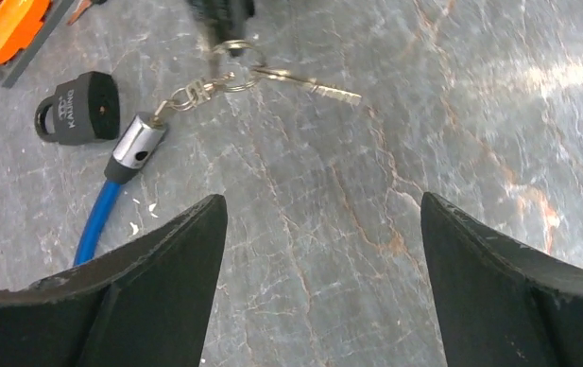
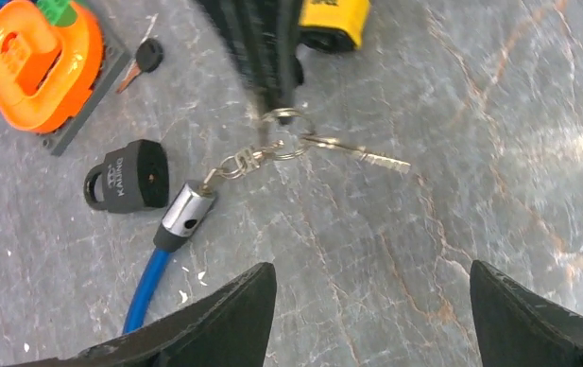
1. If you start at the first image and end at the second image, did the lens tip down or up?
Up.
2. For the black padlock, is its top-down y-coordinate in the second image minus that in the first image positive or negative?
Positive.
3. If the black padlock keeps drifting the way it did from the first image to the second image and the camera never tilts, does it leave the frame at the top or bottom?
Bottom.
